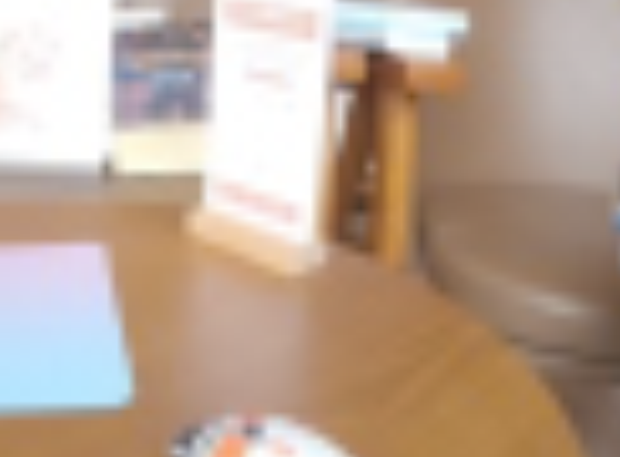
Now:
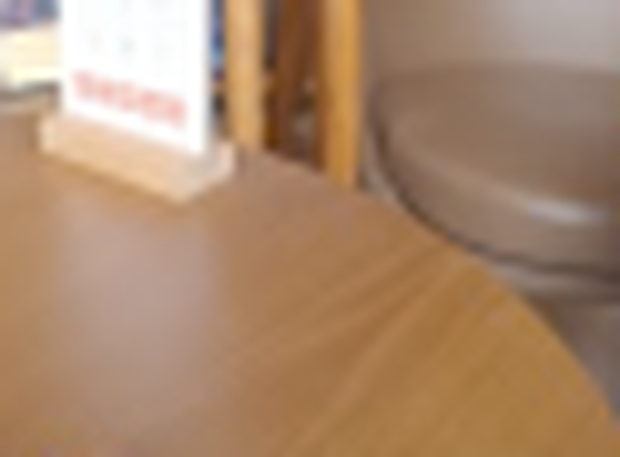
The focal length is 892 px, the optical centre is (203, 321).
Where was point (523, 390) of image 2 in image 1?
[512, 404]
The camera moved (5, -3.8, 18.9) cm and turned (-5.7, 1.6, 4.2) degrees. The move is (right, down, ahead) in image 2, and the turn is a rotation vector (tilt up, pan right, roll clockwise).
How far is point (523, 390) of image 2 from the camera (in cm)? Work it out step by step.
Match in image 1: (512, 404)
Lens distortion: too large to triangulate
Estimated depth ≈ 29.8 cm
